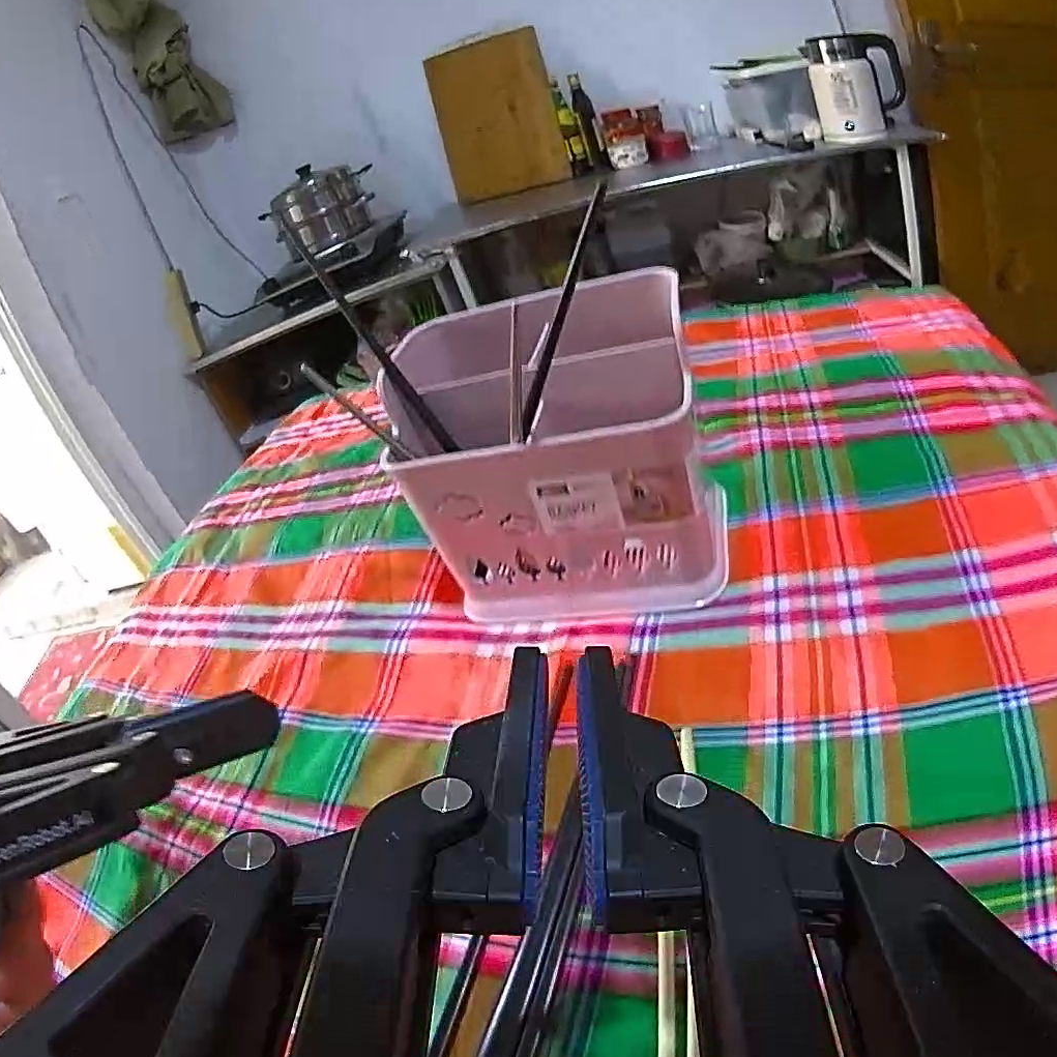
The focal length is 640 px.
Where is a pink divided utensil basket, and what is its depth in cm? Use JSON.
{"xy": [603, 516], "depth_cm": 29.0}
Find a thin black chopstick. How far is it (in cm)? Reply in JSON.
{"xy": [528, 422], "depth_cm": 28.3}
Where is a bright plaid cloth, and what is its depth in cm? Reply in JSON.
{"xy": [948, 642], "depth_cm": 23.7}
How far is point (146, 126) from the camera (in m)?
1.21
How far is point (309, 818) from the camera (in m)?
0.27
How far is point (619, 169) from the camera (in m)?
1.38
